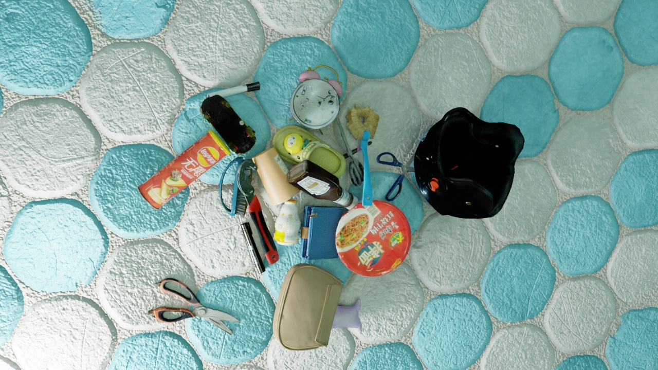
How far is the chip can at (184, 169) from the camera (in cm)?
108.7
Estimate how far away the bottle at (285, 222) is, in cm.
114.4
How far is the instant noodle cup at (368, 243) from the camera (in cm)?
118.2
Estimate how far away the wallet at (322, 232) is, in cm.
116.7
